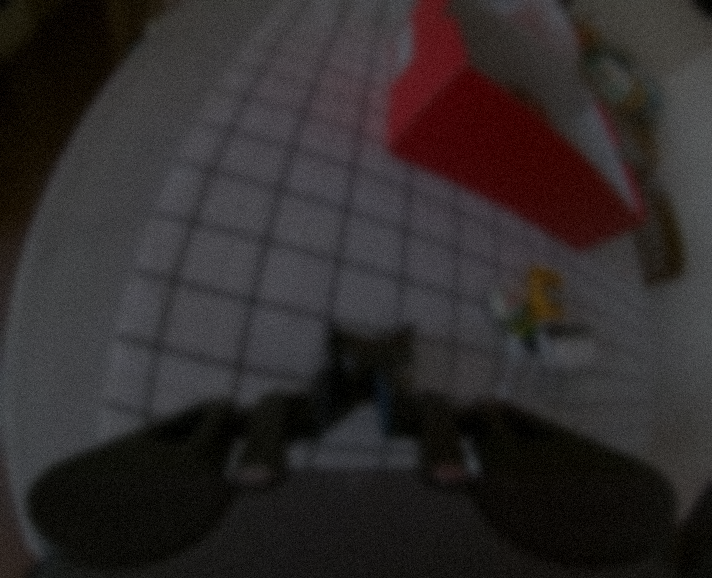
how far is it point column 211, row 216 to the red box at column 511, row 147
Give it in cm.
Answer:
21.5 centimetres.
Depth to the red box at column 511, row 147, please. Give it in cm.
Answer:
21.0 centimetres.
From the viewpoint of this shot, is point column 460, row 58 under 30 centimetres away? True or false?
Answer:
True.
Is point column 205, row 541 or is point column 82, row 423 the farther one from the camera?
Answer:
Point column 82, row 423.
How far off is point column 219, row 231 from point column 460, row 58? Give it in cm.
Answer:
18.5 centimetres.
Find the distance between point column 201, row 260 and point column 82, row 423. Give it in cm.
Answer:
12.0 centimetres.
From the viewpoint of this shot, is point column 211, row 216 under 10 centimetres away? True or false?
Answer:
False.
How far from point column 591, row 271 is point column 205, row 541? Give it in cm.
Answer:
45.8 centimetres.
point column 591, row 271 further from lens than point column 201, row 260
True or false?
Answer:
True.
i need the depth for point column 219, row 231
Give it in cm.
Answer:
18.5 centimetres.
